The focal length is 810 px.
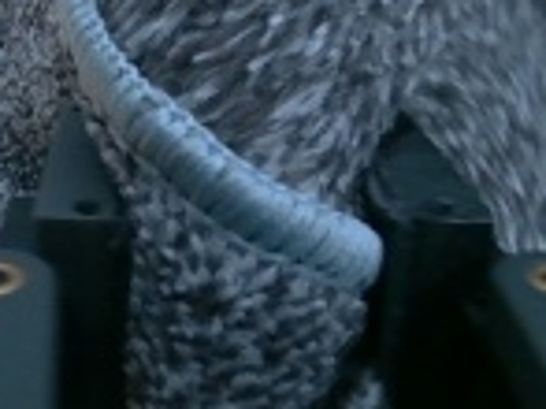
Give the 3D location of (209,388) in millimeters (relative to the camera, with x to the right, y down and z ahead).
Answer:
(-7, 19, 87)

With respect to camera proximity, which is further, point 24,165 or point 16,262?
point 24,165

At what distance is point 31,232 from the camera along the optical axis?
0.082 meters

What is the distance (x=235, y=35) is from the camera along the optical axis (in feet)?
0.295

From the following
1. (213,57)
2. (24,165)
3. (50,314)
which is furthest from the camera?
(24,165)

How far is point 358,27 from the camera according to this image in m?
0.091

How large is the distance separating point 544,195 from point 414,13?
1.14 inches

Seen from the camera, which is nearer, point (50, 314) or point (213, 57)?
point (50, 314)

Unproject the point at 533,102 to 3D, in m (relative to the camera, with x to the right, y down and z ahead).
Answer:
(0.033, -0.013, 0.110)

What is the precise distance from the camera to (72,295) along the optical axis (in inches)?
3.15

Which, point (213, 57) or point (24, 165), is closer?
point (213, 57)

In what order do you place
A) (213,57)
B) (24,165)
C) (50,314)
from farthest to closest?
(24,165) → (213,57) → (50,314)

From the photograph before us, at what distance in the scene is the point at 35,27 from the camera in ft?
0.420

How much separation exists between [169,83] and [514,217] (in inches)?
1.76

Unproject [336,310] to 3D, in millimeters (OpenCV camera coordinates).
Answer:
(6, 11, 86)

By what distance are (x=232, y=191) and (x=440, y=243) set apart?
21 millimetres

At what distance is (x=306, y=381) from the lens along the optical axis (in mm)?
87

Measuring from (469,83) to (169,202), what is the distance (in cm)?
4.2

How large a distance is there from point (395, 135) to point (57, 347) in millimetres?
48

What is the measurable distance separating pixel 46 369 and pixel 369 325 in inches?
1.52

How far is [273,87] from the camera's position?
0.293 ft

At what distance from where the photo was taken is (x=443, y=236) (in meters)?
0.082

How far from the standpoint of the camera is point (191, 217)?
0.085 meters
